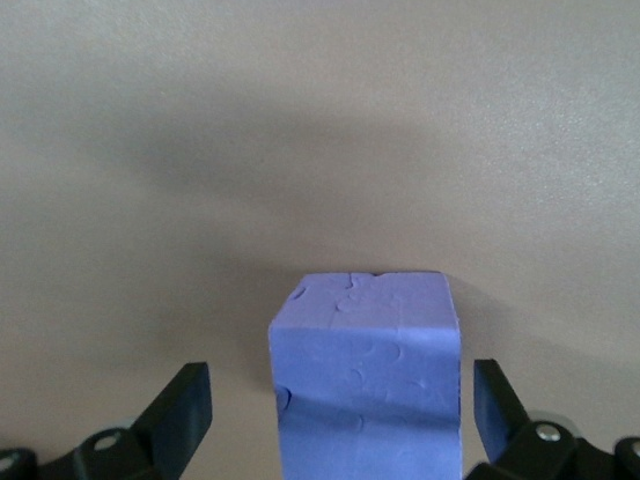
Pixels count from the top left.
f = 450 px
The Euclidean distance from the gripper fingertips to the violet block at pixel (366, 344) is 3.6 centimetres.
